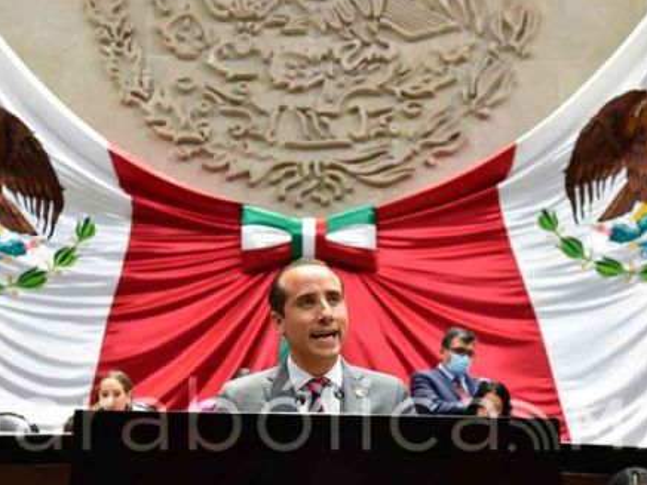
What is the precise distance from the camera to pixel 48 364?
23.3 ft

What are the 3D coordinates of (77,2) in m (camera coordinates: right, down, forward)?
(-1.18, -1.16, 7.61)

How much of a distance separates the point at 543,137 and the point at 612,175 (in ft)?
1.21

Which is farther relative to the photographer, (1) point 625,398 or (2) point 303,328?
(1) point 625,398

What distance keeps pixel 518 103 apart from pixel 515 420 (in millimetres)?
5063

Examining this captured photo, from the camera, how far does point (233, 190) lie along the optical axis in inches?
296

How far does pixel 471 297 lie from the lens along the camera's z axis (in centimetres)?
724

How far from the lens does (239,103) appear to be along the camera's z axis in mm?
7578

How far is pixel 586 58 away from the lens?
762 cm

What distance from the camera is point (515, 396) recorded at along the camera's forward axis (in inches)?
278

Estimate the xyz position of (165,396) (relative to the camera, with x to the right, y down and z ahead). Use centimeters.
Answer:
(-71, 69, 711)

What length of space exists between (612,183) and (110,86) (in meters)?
2.42

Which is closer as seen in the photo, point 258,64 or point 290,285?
point 290,285

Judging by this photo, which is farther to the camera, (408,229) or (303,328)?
(408,229)

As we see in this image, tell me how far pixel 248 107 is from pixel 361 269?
97cm

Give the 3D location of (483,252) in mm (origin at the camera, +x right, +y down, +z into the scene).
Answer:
(737, 48, 7304)

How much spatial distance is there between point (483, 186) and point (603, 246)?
62 centimetres

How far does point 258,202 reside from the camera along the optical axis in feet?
24.6

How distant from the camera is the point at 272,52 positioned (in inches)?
300

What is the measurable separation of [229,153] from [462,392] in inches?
76.9

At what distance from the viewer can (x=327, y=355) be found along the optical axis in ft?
11.3
